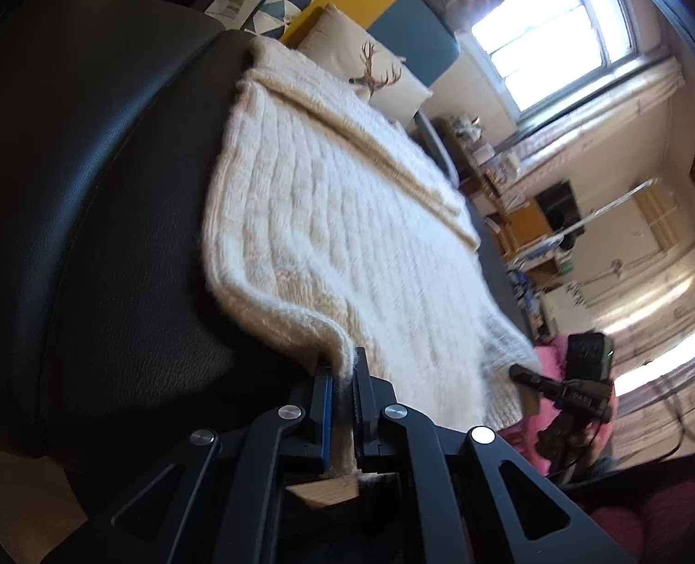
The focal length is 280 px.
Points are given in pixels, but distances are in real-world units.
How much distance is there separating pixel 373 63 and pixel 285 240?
0.862m

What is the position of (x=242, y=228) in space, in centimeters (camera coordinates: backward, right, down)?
(-14.7, -5.7, -3.0)

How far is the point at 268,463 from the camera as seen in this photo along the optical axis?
0.181ft

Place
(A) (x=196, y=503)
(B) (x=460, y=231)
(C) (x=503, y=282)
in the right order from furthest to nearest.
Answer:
1. (C) (x=503, y=282)
2. (B) (x=460, y=231)
3. (A) (x=196, y=503)

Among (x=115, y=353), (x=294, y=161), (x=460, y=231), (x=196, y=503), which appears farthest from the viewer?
(x=460, y=231)

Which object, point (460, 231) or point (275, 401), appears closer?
point (275, 401)

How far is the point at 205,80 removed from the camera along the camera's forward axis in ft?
0.658

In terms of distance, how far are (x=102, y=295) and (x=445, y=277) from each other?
12.75 inches

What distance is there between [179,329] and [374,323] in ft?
0.389

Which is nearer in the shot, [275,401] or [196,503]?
[196,503]

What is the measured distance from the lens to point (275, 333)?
0.122 m

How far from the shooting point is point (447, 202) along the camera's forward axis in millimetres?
444

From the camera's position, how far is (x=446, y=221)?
0.432 meters

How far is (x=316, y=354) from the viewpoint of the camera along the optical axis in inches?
4.75

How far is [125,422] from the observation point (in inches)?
3.06

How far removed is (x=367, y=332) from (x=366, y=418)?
8.5 cm

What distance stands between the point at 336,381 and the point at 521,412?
0.974 ft

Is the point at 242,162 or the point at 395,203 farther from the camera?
the point at 395,203

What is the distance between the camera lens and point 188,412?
10.0 centimetres

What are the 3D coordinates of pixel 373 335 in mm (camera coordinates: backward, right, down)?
(-169, 16, 32)

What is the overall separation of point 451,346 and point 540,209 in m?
2.501

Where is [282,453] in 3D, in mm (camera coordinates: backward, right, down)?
(-63, -17, 45)

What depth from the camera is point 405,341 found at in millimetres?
209
